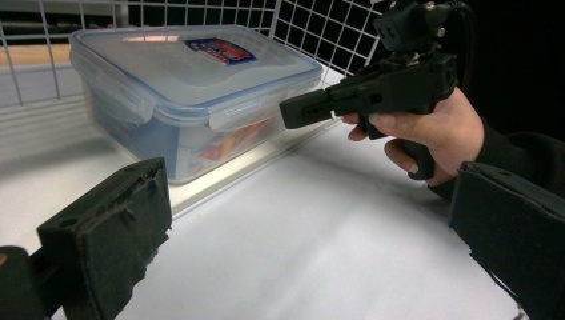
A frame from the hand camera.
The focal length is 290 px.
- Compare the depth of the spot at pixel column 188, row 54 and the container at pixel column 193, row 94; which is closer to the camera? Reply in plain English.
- The container at pixel column 193, row 94.
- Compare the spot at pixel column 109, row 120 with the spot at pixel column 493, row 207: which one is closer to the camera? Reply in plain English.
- The spot at pixel column 493, row 207 is the nearer one.
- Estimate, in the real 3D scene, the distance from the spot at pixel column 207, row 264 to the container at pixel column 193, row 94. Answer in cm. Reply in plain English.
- Looks like 11.1 centimeters.
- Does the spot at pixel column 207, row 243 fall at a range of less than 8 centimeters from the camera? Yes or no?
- No.
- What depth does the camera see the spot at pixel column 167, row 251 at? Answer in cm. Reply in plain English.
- Around 18.2 centimeters.
